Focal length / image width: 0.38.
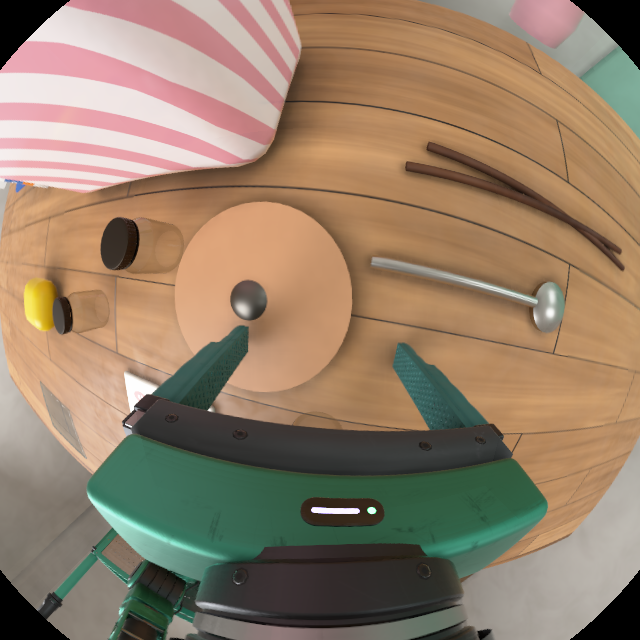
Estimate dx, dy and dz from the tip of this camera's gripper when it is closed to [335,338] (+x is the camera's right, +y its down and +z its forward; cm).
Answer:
(1.1, -0.8, 0.3)

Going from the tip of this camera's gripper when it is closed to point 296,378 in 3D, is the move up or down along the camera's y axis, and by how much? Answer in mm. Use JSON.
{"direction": "down", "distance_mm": 30}

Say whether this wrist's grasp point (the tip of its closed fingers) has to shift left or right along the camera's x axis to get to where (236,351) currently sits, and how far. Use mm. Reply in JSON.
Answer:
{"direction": "left", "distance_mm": 64}

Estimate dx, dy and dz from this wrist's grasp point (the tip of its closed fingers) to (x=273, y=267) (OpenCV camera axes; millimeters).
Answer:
(-42, -68, -5)

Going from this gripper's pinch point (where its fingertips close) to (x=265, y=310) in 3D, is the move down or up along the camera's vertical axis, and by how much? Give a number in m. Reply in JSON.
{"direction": "up", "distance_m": 0.032}

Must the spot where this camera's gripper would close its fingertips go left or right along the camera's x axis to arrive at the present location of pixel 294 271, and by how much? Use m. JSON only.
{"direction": "left", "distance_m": 0.024}

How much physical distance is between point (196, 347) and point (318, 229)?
0.547ft

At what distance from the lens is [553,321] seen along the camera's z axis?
0.581ft

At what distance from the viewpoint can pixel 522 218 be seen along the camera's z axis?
180 mm

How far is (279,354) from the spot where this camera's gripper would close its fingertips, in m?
0.040

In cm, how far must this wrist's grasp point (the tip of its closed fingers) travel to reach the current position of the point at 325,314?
2.8

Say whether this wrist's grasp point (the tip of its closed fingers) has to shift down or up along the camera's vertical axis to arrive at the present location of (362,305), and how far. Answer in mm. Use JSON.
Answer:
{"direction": "up", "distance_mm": 37}

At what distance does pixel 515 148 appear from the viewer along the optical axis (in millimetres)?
164

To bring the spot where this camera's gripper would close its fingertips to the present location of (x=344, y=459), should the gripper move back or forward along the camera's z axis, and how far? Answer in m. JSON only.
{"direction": "back", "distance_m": 0.146}

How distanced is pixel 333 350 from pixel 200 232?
0.559 ft

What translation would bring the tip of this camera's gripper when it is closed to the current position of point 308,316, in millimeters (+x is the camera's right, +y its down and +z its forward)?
(-12, -27, 0)

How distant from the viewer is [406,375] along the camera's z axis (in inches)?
6.93

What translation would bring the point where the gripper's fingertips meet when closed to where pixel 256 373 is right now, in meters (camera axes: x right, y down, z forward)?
(-0.063, 0.027, 0.017)

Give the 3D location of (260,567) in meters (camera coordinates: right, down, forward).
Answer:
(-0.010, 0.042, 0.025)

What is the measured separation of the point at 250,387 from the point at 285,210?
16.9cm
